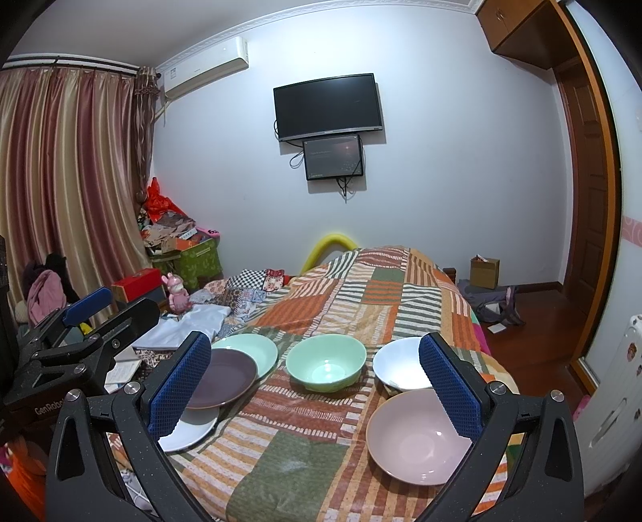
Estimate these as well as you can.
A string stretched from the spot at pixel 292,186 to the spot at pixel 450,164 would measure 1.2 m.
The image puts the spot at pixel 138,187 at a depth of 1.8 m.
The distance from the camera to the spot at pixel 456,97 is 1.2 m.
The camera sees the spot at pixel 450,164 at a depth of 1.4 m.
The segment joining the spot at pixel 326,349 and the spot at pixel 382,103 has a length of 1.7 m.
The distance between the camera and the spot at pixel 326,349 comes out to 0.5 m.
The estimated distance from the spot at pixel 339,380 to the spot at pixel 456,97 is 1.9 m.
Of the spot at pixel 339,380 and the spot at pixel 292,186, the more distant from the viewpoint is the spot at pixel 292,186.
